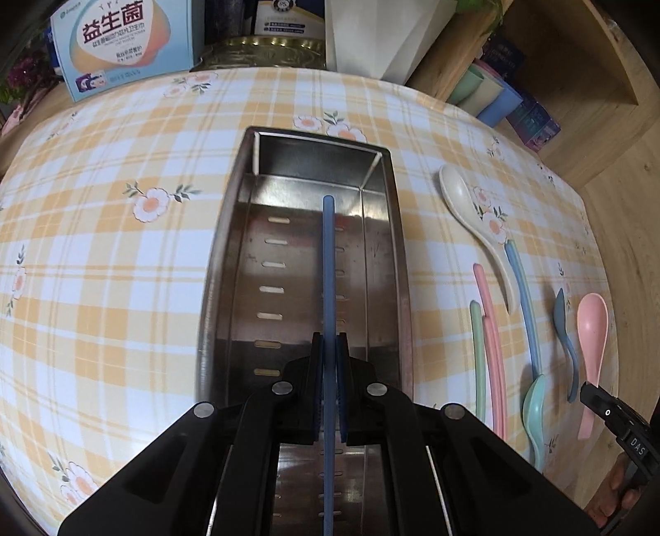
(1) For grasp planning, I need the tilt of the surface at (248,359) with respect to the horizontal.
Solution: Around 2 degrees.
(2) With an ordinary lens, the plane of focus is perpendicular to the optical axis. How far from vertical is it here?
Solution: Around 65 degrees.
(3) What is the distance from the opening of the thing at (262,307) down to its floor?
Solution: Around 40 mm.
